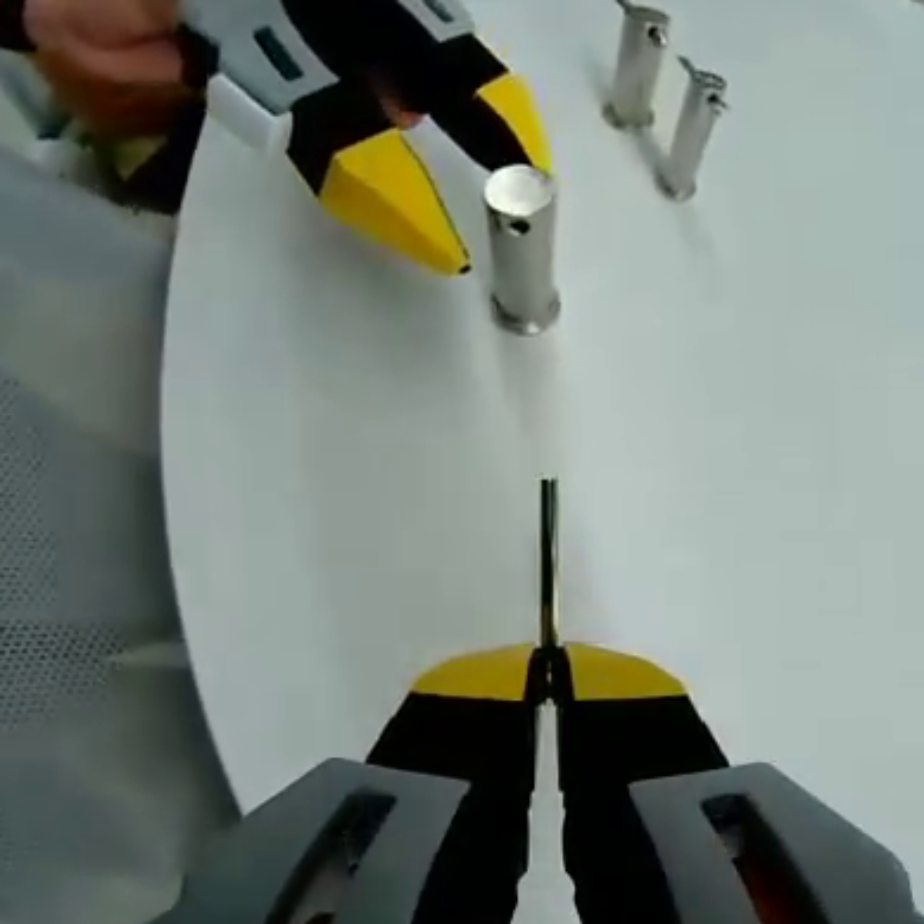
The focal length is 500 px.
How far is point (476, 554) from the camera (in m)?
0.159
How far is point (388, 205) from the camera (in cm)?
11.9
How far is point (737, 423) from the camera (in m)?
0.172
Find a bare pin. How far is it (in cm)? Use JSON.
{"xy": [519, 245], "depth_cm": 13.3}
